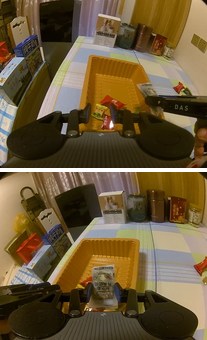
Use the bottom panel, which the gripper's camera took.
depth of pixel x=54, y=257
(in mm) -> About 784 mm
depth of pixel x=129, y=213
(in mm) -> About 501 mm
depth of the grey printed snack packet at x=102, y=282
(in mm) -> About 146 mm
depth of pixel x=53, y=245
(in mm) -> About 754 mm
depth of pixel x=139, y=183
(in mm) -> About 410 mm
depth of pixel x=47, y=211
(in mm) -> About 1094 mm
